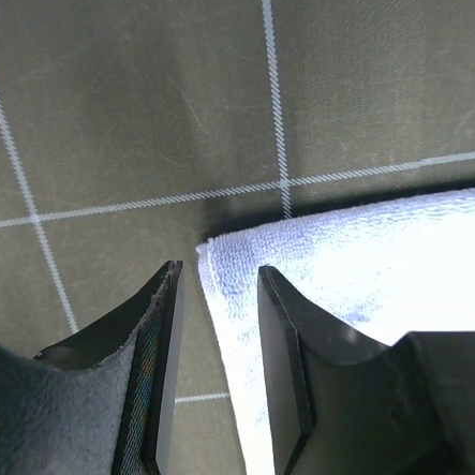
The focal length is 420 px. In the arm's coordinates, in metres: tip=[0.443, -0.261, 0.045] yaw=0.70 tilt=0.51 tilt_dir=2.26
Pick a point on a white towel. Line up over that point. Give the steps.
White towel: pixel (472, 260)
Where the gripper would land: (220, 242)
Offset right in the image ~ 0.105 m
Offset up in the image ~ -0.007 m
Image right, in the arm's axes = (cos(yaw), sin(yaw)) = (cos(0.70), sin(0.70)) = (0.765, 0.644)
Image up, in the arm's axes = (-sin(yaw), cos(yaw)) = (-0.644, 0.765)
Move = offset right * image right + offset up * image up = 0.105 * (0.765, 0.644) + (-0.007) * (-0.644, 0.765) = (0.085, 0.062) m
New position = tip + move = (0.443, -0.261) + (0.085, 0.062) = (0.528, -0.199) m
Length of the move = sqrt(0.085**2 + 0.062**2) = 0.105 m
Lined up to begin with (within 0.02 m)? 0.105 >= 0.02, so no
